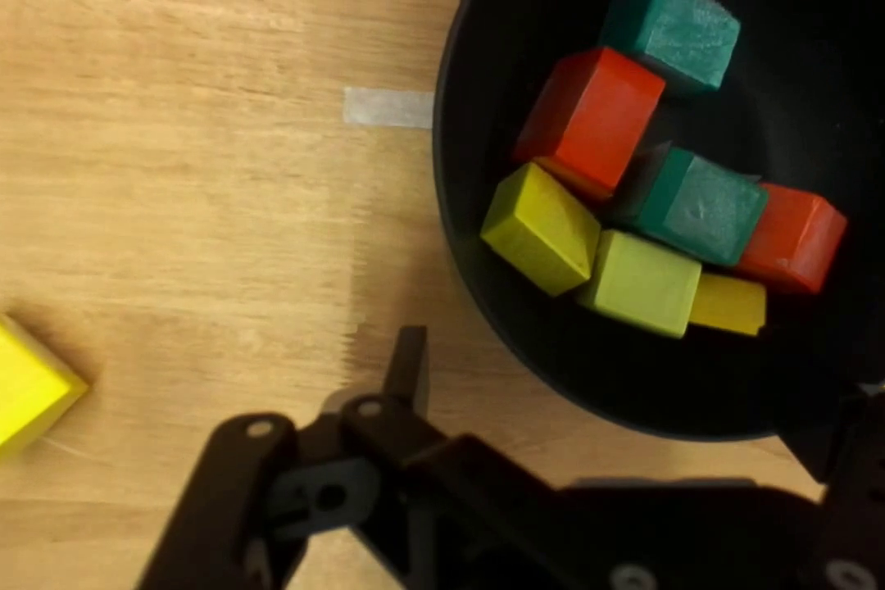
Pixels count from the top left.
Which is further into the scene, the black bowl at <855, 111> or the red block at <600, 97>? The black bowl
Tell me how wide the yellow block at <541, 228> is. 0.041 metres
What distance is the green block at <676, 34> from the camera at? 0.189 metres
